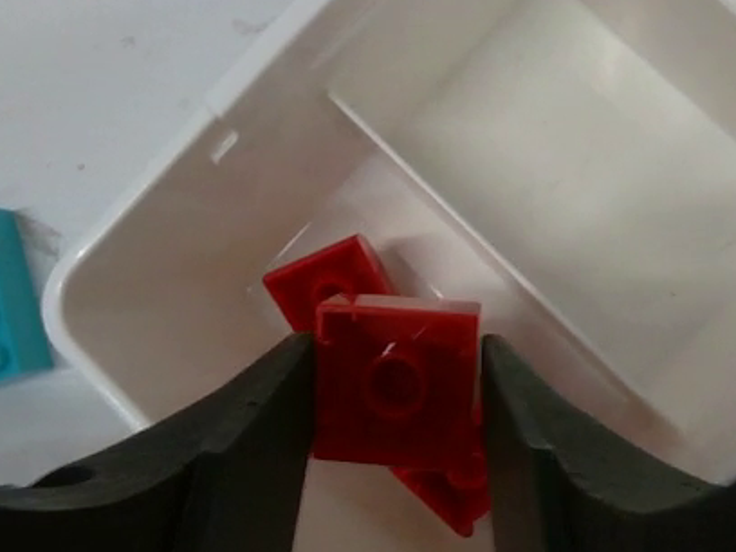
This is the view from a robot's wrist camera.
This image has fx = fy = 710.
Report the depth value at the white tray at (219, 121). Answer in metres.
=> Approx. 0.170 metres
Report the depth value at the red brick at (397, 392). Answer in metres.
=> Approx. 0.138 metres
Report the depth value at the surface at (293, 287). Answer in metres.
=> Approx. 0.213 metres
Report the depth value at the surface at (733, 343). Answer in metres.
=> Approx. 0.203 metres
Report the depth value at the surface at (33, 94). Answer in metres.
=> Approx. 0.281 metres
Report the depth value at the surface at (515, 215). Answer in metres.
=> Approx. 0.238 metres
Need depth of the surface at (121, 107) from the camera. Answer in metres.
=> Approx. 0.273 metres
